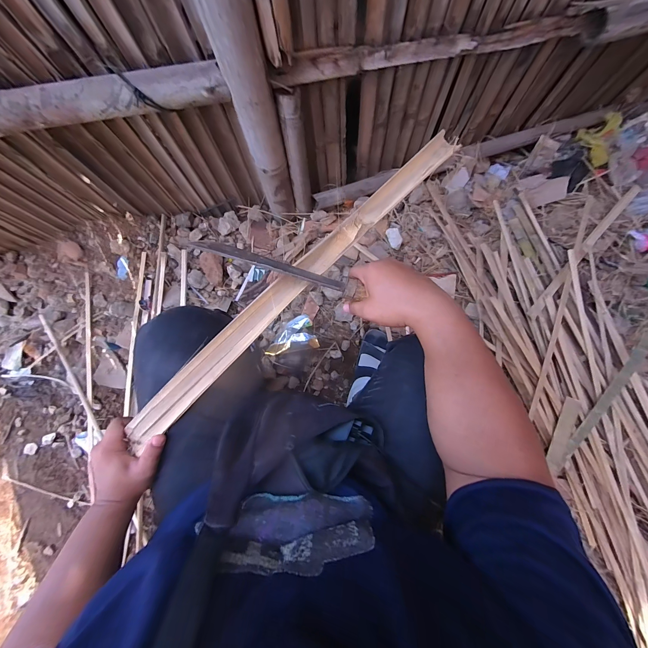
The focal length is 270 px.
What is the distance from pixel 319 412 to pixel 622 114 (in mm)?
1236

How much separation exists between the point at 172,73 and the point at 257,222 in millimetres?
361

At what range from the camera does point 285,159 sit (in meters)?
0.625

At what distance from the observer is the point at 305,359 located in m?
0.797

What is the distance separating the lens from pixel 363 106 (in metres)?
0.608

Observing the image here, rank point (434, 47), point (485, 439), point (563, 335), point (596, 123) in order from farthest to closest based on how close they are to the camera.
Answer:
point (596, 123) → point (563, 335) → point (434, 47) → point (485, 439)

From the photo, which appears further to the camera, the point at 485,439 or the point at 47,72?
the point at 47,72

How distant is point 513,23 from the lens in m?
0.531

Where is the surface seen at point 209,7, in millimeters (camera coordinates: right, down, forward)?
(-153, -422, 365)

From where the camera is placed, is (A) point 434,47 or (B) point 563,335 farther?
(B) point 563,335

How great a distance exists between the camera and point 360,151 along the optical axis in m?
0.725

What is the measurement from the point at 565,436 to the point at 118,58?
1180mm

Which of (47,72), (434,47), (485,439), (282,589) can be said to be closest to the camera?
(282,589)

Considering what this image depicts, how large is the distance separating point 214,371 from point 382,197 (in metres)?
0.346

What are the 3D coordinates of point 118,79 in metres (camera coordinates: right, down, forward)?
(-0.328, -0.391, 0.438)

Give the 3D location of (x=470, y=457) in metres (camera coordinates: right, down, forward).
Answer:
(0.155, 0.142, 0.291)

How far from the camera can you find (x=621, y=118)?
32.12 inches

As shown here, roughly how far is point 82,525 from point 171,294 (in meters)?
0.545

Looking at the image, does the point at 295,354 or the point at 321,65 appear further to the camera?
the point at 295,354

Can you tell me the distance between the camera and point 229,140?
62.0 cm

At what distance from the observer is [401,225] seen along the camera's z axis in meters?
0.800

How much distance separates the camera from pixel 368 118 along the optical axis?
63.6 centimetres

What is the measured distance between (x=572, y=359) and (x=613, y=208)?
479mm
